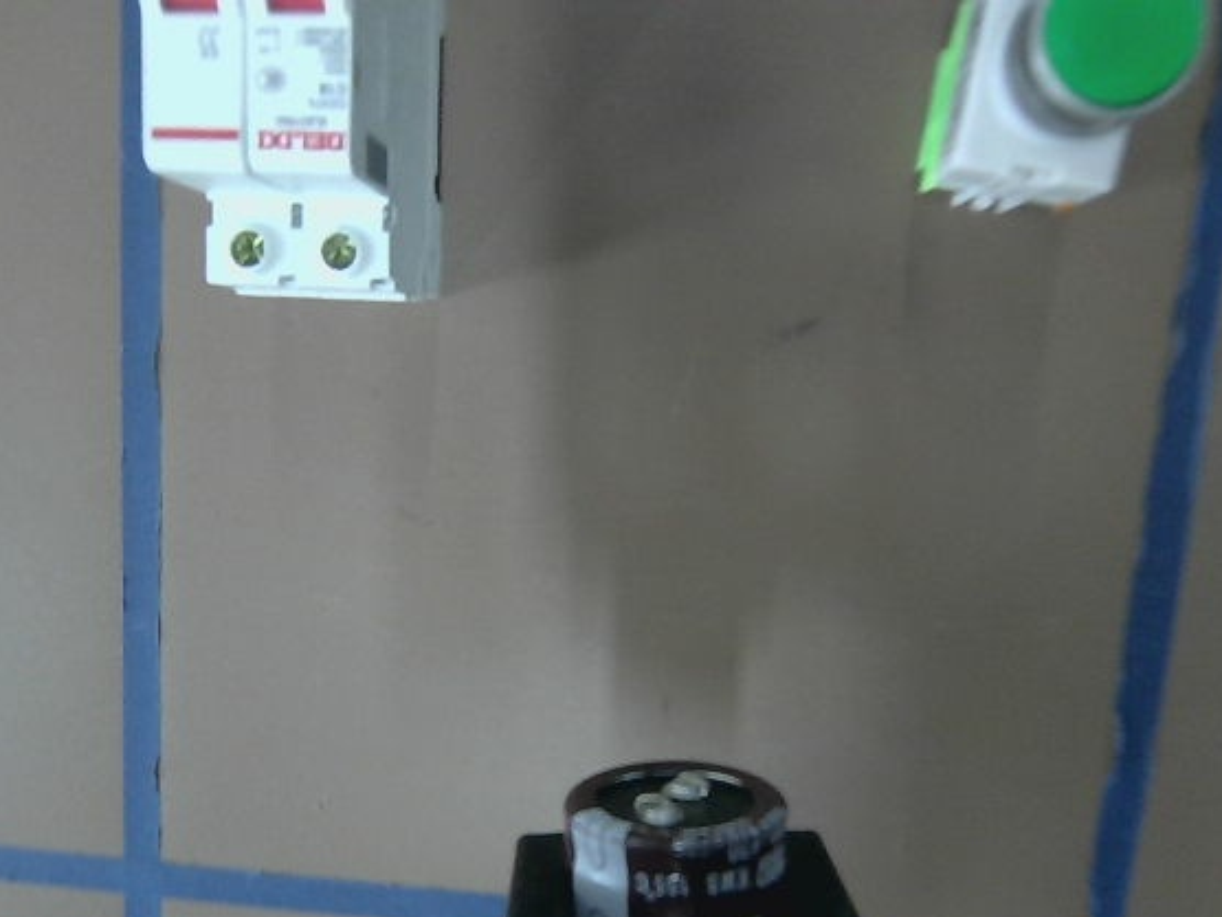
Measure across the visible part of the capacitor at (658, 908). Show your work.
Real size ~ 2.8 cm
Edge pixels: (576, 908), (787, 908)
Apparent size = 787 - 576 = 211 px
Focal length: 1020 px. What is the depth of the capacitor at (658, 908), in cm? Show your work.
Distance from the camera = focal length * real size / apparent size = 1020 * 2.8 / 211 = 13.5 cm
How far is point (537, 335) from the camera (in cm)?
23.2
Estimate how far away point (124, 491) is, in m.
0.24
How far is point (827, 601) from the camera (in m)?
0.23
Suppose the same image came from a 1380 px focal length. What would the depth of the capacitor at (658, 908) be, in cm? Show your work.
Distance from the camera = focal length * real size / apparent size = 1380 * 2.8 / 211 = 18.3 cm
